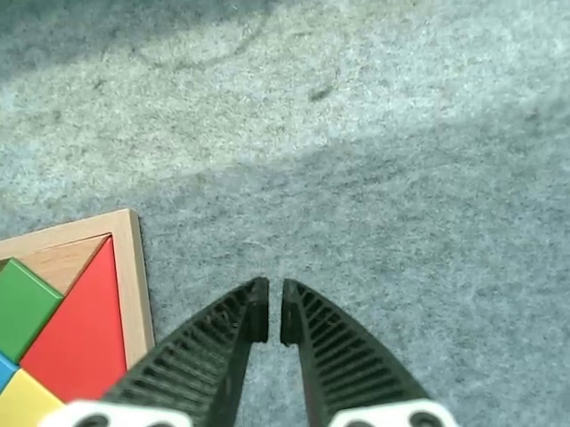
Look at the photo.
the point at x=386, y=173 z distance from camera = 18.8 centimeters
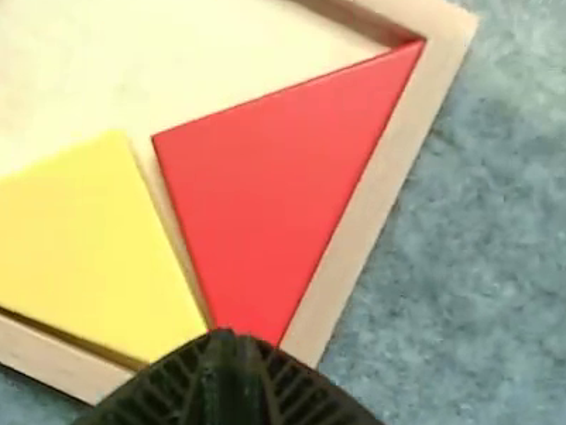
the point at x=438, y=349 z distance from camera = 15.7 centimeters
